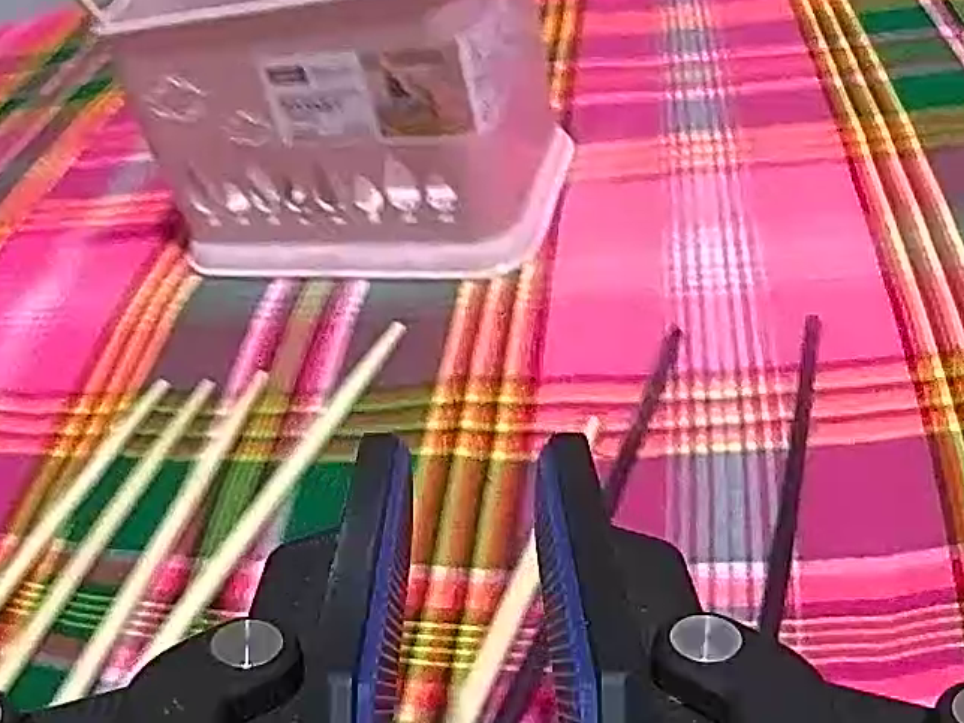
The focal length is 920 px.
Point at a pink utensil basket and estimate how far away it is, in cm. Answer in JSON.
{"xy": [351, 124], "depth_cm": 30.1}
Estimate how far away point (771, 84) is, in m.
0.382
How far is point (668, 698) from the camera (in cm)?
7.4
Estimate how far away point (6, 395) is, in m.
0.325
